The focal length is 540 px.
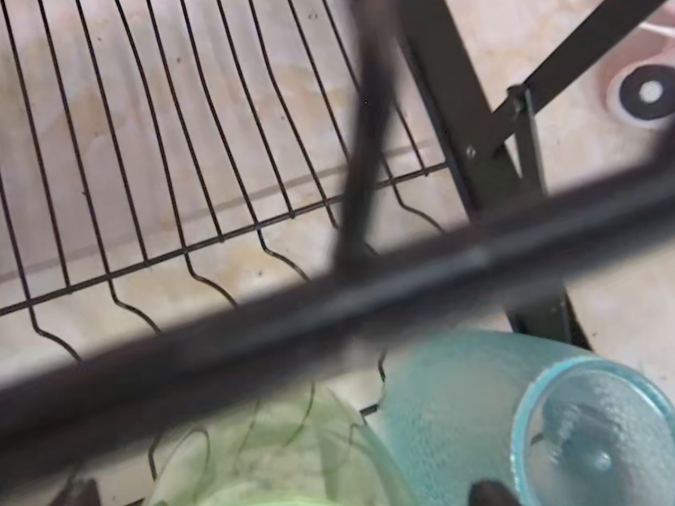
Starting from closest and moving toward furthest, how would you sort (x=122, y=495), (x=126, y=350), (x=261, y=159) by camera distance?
(x=126, y=350)
(x=122, y=495)
(x=261, y=159)

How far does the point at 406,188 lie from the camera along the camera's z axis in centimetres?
28.0

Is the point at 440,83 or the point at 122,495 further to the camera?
the point at 440,83

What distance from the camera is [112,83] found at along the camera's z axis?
0.843 feet

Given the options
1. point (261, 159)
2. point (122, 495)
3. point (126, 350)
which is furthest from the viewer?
point (261, 159)

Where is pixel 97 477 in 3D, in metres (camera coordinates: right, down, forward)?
(-0.101, 0.087, 0.227)

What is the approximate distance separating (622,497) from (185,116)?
22.2cm

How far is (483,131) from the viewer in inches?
9.69

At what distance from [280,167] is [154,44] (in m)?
0.089

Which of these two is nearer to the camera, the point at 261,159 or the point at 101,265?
the point at 101,265

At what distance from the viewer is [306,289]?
36 millimetres

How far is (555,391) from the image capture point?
6.73 inches

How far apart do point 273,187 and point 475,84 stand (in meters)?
0.103

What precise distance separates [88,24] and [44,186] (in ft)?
0.272

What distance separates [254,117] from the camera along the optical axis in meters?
0.270

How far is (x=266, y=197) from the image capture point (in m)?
0.264

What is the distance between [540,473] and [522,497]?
1.1cm

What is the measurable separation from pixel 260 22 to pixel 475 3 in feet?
0.452

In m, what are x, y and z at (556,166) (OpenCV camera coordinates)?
(0.122, -0.048, 0.324)

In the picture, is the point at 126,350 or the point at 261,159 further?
the point at 261,159

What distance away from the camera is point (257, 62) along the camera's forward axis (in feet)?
0.908

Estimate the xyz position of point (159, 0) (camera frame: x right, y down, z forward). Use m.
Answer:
(-0.094, -0.125, 0.270)

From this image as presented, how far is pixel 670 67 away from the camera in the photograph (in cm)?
30.4
